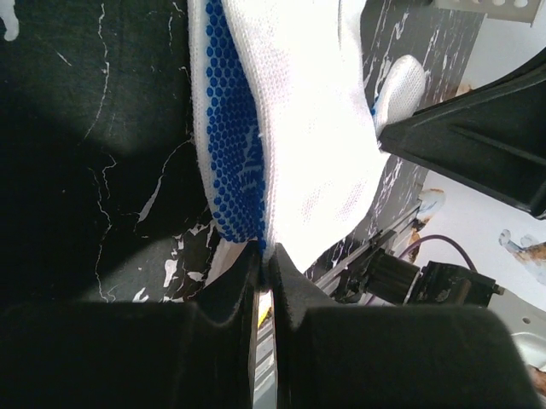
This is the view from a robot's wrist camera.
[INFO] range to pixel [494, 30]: 566 mm.
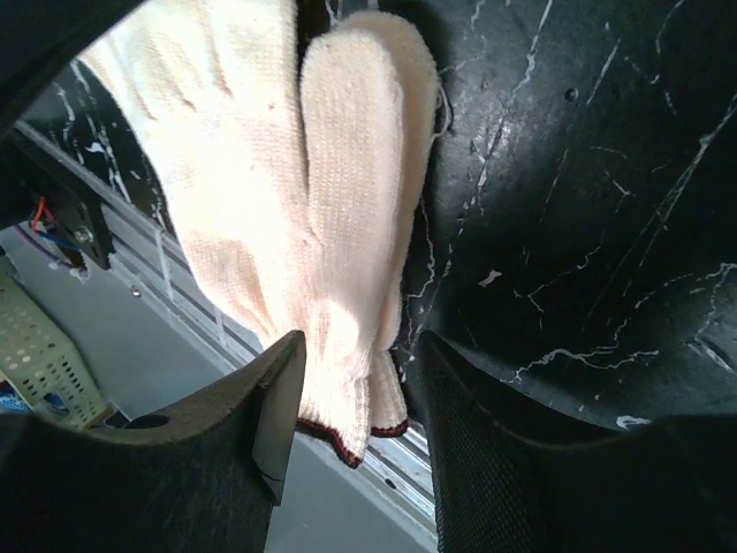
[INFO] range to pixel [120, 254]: 324 mm.
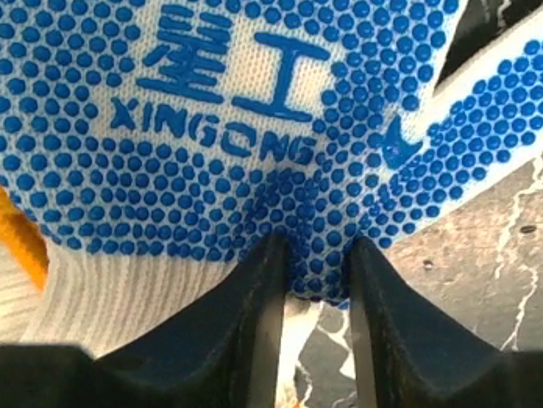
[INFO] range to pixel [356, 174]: 136 mm.
